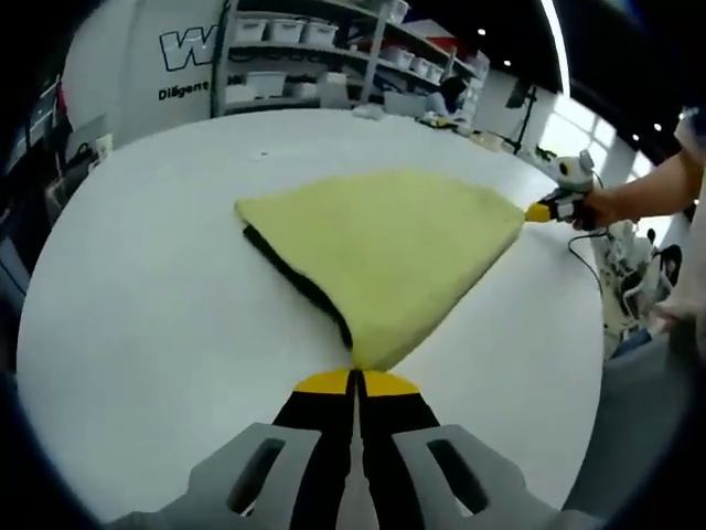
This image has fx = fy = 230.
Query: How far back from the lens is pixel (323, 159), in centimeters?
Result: roughly 36.6 centimeters
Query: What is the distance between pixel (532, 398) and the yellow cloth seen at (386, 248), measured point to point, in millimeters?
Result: roughly 181 millimeters
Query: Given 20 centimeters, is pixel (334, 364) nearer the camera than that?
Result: yes
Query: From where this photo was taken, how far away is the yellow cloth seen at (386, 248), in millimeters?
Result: roughly 203 millimeters
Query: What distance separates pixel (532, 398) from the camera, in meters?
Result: roughly 0.122 meters
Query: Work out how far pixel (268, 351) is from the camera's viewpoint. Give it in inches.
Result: roughly 5.0 inches
